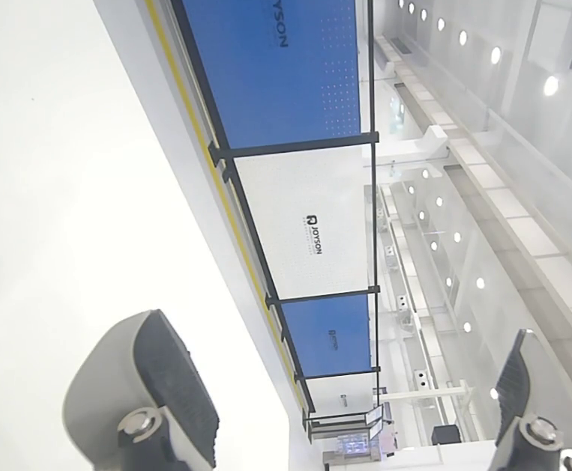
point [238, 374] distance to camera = 0.60 m
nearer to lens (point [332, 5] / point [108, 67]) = Point [108, 67]
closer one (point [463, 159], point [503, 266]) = Point [503, 266]
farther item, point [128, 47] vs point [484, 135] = Point [484, 135]
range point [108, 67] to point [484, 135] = 6.59 m
